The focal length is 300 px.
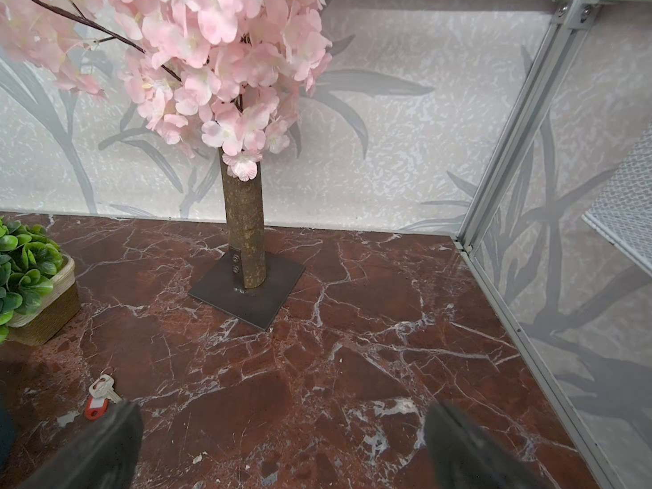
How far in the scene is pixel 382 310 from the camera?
0.48m

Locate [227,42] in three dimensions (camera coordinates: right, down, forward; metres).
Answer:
(-0.075, -0.141, 0.215)

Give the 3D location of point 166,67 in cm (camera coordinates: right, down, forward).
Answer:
(-14.9, -15.4, 25.9)

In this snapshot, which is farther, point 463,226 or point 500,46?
point 463,226

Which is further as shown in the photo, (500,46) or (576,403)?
(500,46)

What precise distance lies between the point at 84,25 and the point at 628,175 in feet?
1.61

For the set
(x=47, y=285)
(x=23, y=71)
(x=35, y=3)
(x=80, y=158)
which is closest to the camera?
(x=35, y=3)

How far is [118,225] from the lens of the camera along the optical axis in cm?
54.9

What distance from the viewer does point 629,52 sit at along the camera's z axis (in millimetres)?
410

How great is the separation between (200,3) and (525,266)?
580mm

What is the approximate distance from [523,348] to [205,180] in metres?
0.59

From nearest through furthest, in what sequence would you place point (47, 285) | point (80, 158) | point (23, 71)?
point (47, 285), point (23, 71), point (80, 158)

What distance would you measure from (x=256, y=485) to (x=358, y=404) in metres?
0.14

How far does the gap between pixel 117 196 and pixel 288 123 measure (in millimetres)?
485

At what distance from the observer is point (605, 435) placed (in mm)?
420

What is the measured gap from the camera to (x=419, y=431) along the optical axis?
35.6 centimetres

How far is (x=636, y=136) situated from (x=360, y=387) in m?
0.42

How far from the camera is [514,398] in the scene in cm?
40.5

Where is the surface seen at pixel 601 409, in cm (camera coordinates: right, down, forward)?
(33.3, 18.9, 42.6)

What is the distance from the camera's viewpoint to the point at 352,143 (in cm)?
56.4

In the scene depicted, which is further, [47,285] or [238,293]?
[238,293]

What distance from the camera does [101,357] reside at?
1.156 ft

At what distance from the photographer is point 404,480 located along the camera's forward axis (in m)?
0.32
